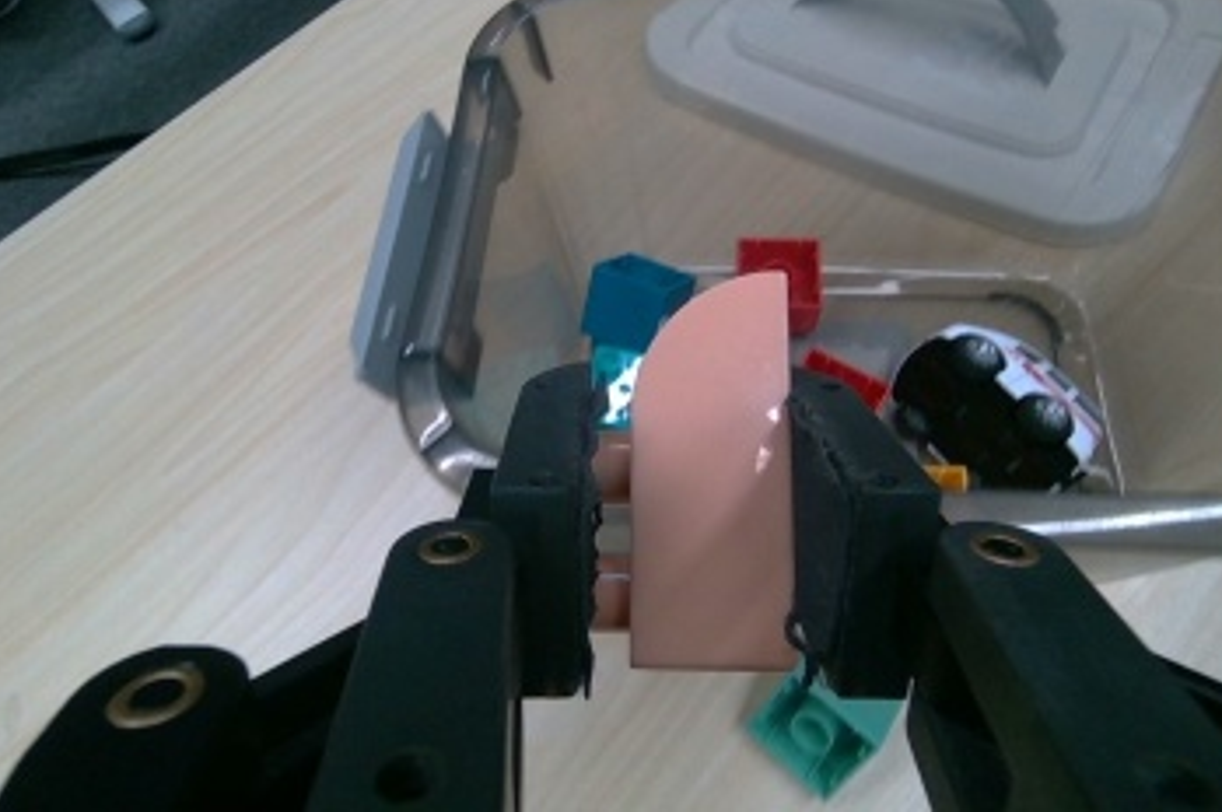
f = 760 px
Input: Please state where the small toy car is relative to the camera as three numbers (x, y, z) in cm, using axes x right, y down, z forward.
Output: [12.2, 0.3, 24.3]
